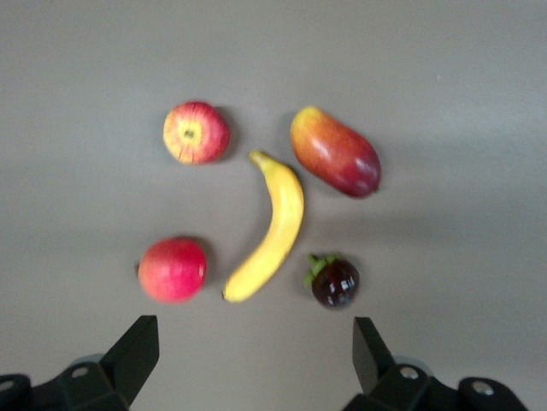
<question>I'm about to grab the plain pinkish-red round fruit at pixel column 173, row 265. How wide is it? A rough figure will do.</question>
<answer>around 8 cm</answer>
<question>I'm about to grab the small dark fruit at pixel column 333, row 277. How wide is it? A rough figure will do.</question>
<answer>around 6 cm</answer>
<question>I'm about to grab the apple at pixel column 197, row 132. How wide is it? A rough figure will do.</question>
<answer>around 7 cm</answer>
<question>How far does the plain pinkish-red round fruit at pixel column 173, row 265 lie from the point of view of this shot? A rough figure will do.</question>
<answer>around 38 cm</answer>
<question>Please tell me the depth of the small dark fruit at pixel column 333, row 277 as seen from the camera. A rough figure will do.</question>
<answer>around 38 cm</answer>
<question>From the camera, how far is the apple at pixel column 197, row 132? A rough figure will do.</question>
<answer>around 35 cm</answer>
